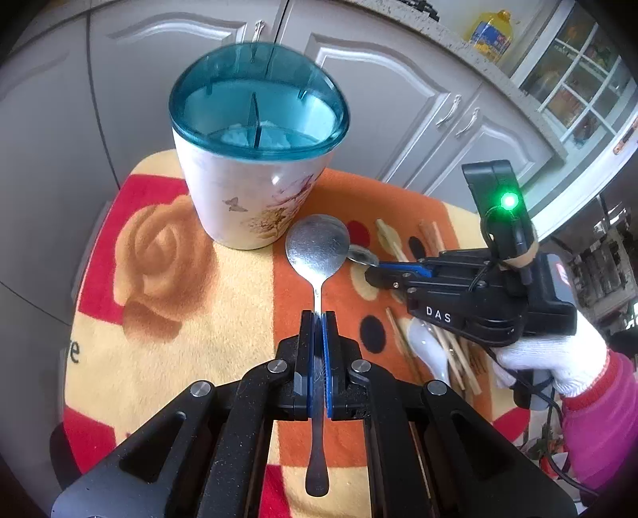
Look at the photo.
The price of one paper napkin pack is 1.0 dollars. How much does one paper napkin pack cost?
1.0 dollars
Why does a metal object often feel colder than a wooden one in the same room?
Metal conducts heat away from your skin faster than wood does.
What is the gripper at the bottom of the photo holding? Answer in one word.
Spoon
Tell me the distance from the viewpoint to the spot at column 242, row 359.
16.9 centimeters
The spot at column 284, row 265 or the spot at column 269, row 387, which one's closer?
The spot at column 269, row 387
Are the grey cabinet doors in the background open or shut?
They are shut
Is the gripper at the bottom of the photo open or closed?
The gripper is closed around an object.
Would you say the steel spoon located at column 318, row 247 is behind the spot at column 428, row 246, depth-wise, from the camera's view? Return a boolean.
False
